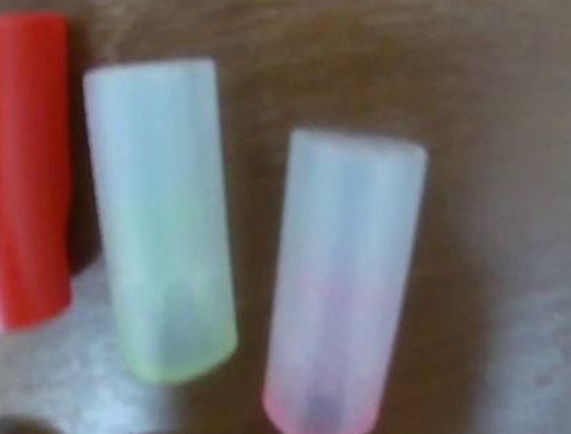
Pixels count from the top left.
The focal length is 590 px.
The scene depth at point (39, 2) is 70 mm.
The camera sees point (209, 422) at a depth of 86 mm.
A straight line from point (191, 128) to point (305, 3) would be 21 mm long.
Looking through the camera, point (305, 3) is about 69 mm away.
A string stretched from point (209, 422) to point (211, 57) would measure 53 mm.
The camera is separated from point (347, 273) by 64 mm.
Point (211, 57) lies at roughly 71 mm from the camera.
